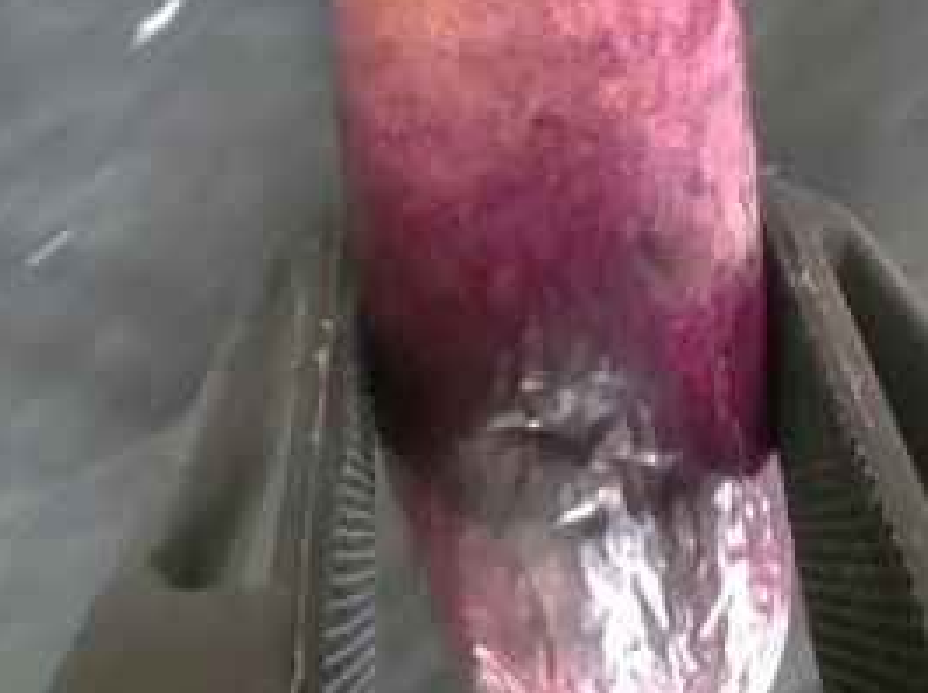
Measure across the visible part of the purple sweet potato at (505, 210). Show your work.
Real size ≈ 3.4 cm
Edge pixels: (355, 222), (757, 192)
Size in the image = √((757 - 355)² + (222 - 192)²) = 403 px
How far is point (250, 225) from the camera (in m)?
0.204
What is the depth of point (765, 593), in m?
0.112
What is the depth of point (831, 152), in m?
0.284
